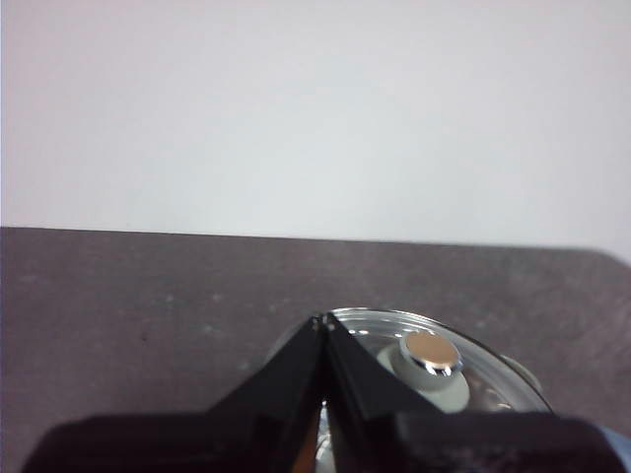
For the gripper to line up with the lid seen at (434,360), what vertical move in the gripper frame is needed? Roughly is fine. Answer: 117 mm down
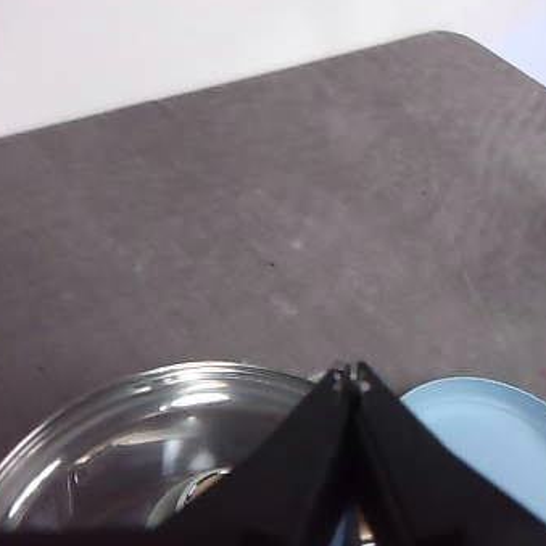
For the gripper to line up with the lid seen at (128,446), what vertical move in the gripper frame is needed? Roughly is fine. Answer: 179 mm down
